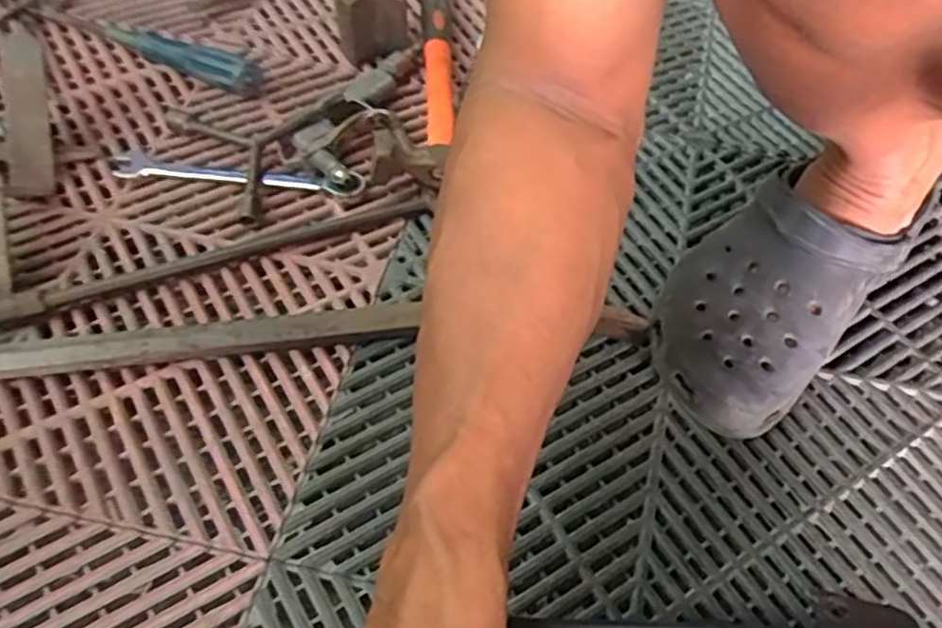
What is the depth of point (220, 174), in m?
0.51
